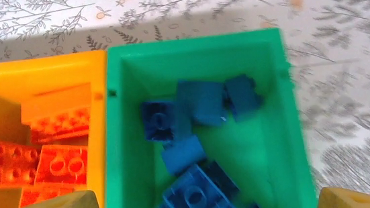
Is the gripper more to the left than the green bin at (274, 136) is? Return a boolean.
True

The green bin at (274, 136) — how far ahead of the fingertips along the approach axis? A rough figure will do.
9 centimeters

